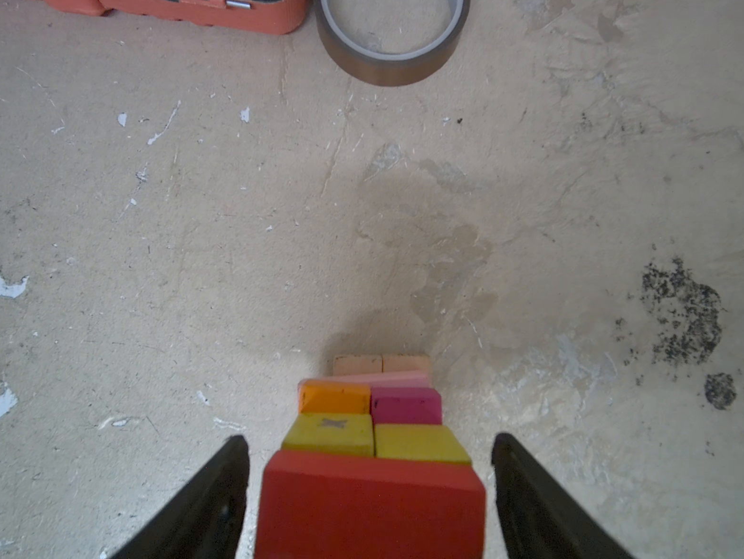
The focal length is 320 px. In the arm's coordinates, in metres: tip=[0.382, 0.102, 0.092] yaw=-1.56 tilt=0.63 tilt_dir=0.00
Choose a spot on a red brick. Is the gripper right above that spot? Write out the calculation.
Red brick: at (370, 507)
Where the gripper would land: (365, 455)
Gap right in the picture ≈ 0.002 m
Gap up in the picture ≈ -0.009 m
Picture right, in the arm's axes = (cos(yaw), sin(yaw)) = (cos(-1.56), sin(-1.56)) = (0.011, -1.000)
Picture up, in the arm's axes = (-sin(yaw), cos(yaw)) = (1.000, 0.011)
Move = gap right × picture right + gap up × picture up = 0.002 × (0.011, -1.000) + (-0.009) × (1.000, 0.011) = (-0.009, -0.002) m
New position = tip + move = (0.382, 0.102) + (-0.009, -0.002) = (0.373, 0.100) m
Length of the move = √((-0.009)² + (-0.002)²) = 0.009 m
Lined up (within 0.02 m)? 0.009 < 0.02, so yes
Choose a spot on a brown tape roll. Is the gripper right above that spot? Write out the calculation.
Brown tape roll: at (392, 36)
Where the gripper would land: (365, 455)
Gap right in the picture ≈ 0.018 m
Gap up in the picture ≈ 0.201 m
Picture right, in the arm's axes = (cos(yaw), sin(yaw)) = (cos(-1.56), sin(-1.56)) = (0.011, -1.000)
Picture up, in the arm's axes = (-sin(yaw), cos(yaw)) = (1.000, 0.011)
Move = gap right × picture right + gap up × picture up = 0.018 × (0.011, -1.000) + 0.201 × (1.000, 0.011) = (0.201, -0.016) m
New position = tip + move = (0.382, 0.102) + (0.201, -0.016) = (0.583, 0.086) m
Length of the move = √(0.201² + (-0.016)²) = 0.202 m
Lined up (within 0.02 m)? 0.202 ≥ 0.02, so no
